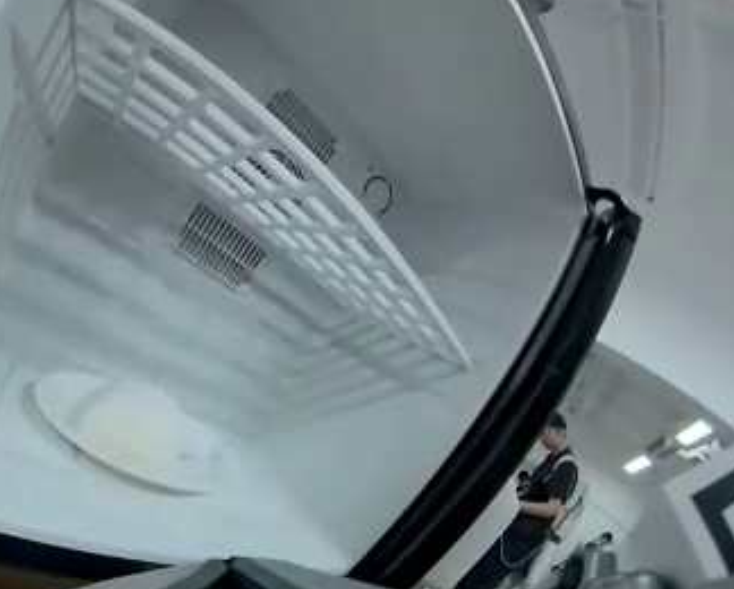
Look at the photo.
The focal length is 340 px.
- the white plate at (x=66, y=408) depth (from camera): 14.8 centimetres
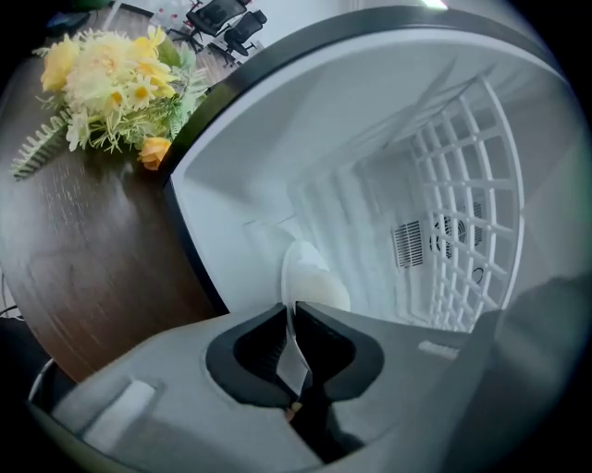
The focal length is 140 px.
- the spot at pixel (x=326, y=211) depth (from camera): 24.9 centimetres
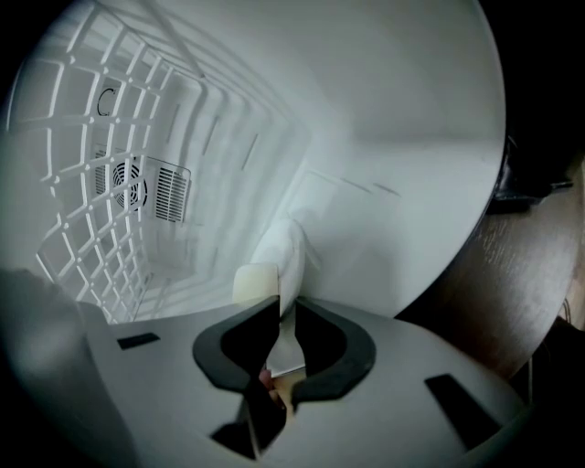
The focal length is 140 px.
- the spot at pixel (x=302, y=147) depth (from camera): 18.7 centimetres
